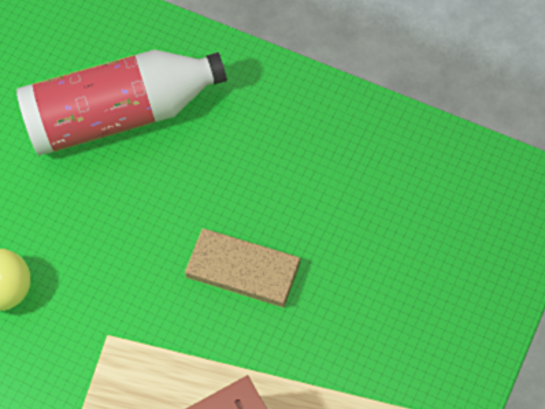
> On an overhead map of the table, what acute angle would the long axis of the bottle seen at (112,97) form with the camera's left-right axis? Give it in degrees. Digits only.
17
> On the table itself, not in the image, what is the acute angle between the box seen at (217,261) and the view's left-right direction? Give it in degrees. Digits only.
19
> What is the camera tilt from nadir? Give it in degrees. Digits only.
24
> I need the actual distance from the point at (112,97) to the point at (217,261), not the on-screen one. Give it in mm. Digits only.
184
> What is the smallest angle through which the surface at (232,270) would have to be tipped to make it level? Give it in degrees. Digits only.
0
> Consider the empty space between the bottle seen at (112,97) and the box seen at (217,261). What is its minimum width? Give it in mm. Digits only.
119
